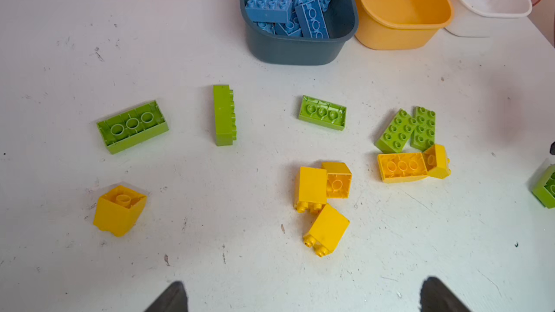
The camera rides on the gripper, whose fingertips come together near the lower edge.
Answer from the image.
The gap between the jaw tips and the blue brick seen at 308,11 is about thirty-nine centimetres.
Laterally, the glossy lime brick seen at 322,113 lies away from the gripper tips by three centimetres to the right.
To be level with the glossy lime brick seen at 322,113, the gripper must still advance thirty-one centimetres.
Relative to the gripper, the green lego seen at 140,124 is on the left.
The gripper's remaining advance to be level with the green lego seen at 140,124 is twenty-four centimetres.
